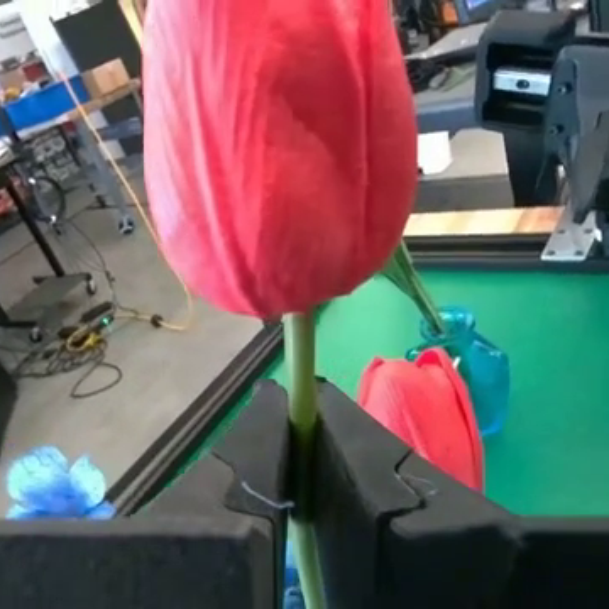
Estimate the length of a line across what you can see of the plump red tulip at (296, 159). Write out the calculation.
Actual size ≈ 4.2 cm
Edge pixels: (144, 159), (416, 159)
Size in the image = 416 - 144 = 272 px
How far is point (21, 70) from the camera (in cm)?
536.2
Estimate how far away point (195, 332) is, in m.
2.702
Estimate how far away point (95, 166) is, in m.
4.957
